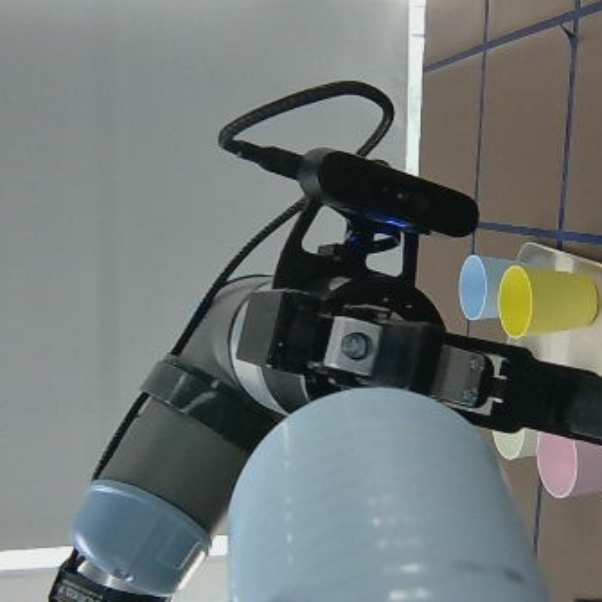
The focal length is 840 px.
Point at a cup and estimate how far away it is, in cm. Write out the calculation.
Position in the image: (541, 299)
Opposite edges: (498, 301), (597, 301)
Span in the image = 597 - 498 = 99 px
Actual span: about 10.3 cm
Depth = focal length * actual span / span in the image = 840 * 10.3 / 99 = 87.4 cm
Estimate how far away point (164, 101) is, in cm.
157.9
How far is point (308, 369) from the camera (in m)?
0.285
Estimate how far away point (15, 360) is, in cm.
160.6
